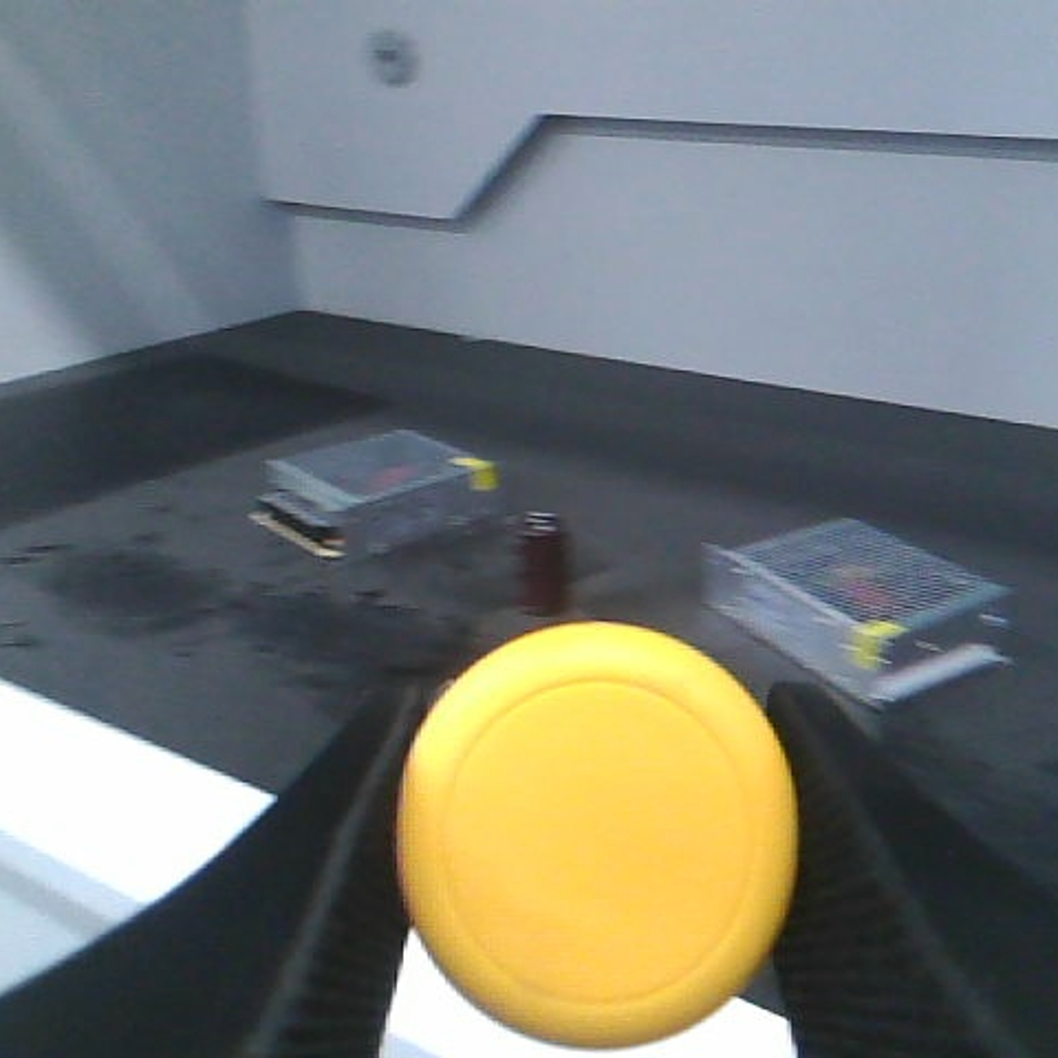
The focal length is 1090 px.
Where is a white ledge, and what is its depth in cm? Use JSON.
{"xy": [45, 772], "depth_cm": 43.1}
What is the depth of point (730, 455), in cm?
86.9
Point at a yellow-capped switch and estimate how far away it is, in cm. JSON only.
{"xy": [596, 829], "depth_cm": 9.6}
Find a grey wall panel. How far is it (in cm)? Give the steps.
Location: (772, 245)
Opposite edges: (794, 385), (831, 152)
Apparent size = sqrt((831 - 794)^2 + (385 - 152)^2) = 236 px
Actual size: about 21.6 cm
Distance = focal length * actual size / apparent size = 1090 * 21.6 / 236 = 99.8 cm
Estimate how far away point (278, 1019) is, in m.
0.065
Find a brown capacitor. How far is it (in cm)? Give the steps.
Location: (541, 563)
Opposite edges: (543, 514), (543, 613)
Apparent size = 613 - 514 = 99 px
Actual size: about 5.6 cm
Distance = focal length * actual size / apparent size = 1090 * 5.6 / 99 = 61.7 cm
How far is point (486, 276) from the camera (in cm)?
118.0
